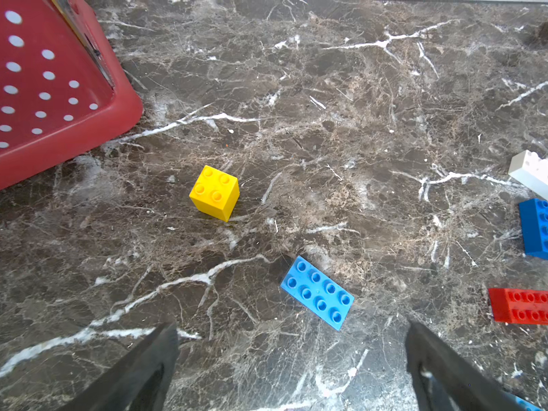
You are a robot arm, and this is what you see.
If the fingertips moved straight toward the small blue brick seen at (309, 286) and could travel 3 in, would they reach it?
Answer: No
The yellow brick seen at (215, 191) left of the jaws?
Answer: Yes
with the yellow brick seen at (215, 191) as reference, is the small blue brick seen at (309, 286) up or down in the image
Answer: Down
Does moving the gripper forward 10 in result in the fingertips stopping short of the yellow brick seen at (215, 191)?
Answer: No
